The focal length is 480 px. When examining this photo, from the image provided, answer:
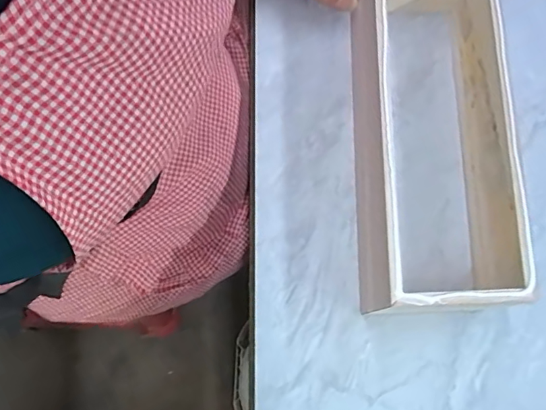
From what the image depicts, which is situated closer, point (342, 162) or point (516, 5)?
point (342, 162)

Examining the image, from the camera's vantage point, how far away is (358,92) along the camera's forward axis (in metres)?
0.434

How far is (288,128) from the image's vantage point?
1.371 ft

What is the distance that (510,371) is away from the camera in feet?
1.276

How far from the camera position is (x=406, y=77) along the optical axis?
468 millimetres

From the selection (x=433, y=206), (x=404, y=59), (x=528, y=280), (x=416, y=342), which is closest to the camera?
(x=528, y=280)

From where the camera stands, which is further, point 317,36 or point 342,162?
point 317,36

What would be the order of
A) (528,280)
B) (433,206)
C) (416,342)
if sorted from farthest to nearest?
1. (433,206)
2. (416,342)
3. (528,280)

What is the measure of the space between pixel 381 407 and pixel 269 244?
146mm

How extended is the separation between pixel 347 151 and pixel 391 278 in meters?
0.130

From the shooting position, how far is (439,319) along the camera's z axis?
0.390 m

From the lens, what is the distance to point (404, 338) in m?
0.382

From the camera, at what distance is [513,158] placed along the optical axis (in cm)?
37.8

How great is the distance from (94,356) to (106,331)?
6.5cm

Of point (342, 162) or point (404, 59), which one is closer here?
point (342, 162)

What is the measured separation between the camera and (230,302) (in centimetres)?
102.4

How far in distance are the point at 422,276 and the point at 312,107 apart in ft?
0.559

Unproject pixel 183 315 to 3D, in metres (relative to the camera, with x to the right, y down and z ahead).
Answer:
(-0.200, 0.247, 1.026)

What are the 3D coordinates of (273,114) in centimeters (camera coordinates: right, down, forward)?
(-0.2, -7.6, 41.8)

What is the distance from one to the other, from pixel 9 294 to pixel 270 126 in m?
0.263

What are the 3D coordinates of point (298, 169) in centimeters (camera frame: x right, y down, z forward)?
(2.0, -2.9, 40.9)

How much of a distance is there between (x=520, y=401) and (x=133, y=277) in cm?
32.3

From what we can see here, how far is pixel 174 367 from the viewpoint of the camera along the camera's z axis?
0.997 m
